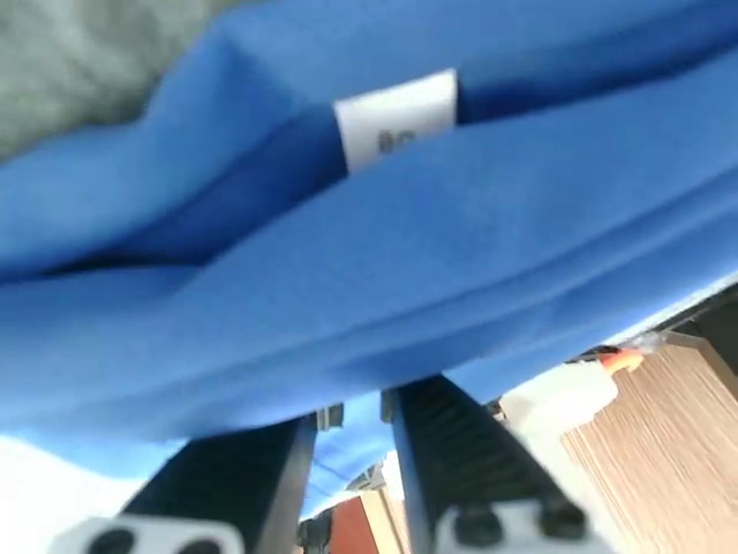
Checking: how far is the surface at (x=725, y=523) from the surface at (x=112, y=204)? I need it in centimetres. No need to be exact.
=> Approximately 44 cm.
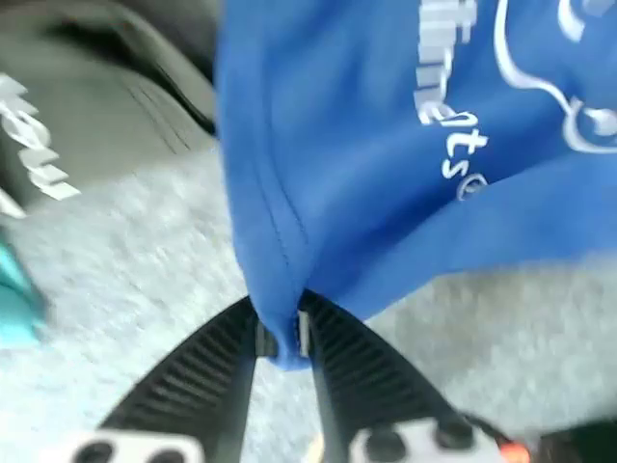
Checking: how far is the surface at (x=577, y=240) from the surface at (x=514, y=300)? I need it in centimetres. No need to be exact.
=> Approximately 5 cm.
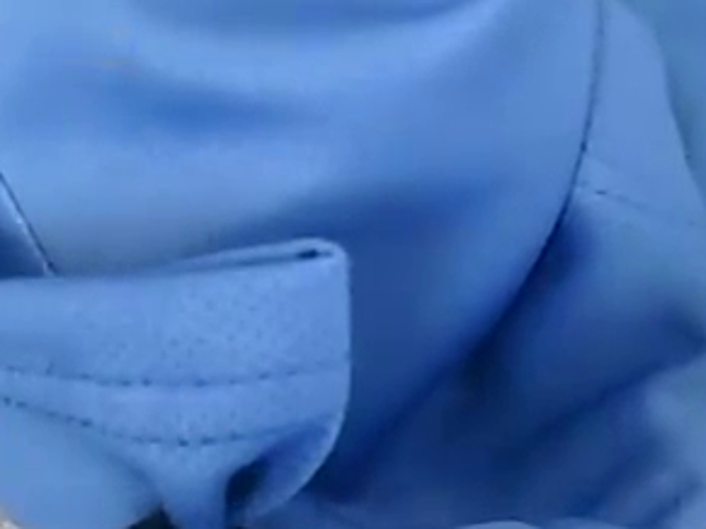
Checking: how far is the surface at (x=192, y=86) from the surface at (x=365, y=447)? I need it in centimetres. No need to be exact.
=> Approximately 6 cm.
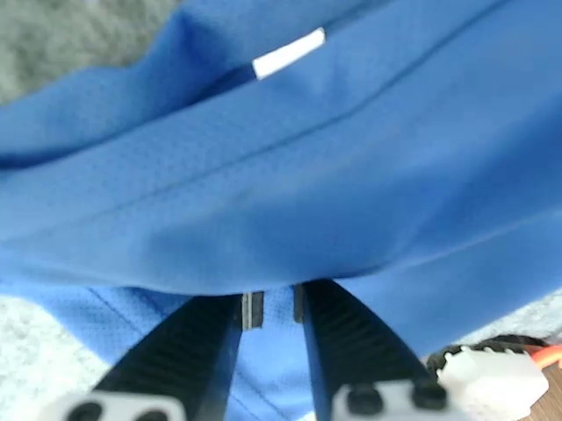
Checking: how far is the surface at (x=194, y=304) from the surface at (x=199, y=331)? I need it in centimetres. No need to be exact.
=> Approximately 1 cm.
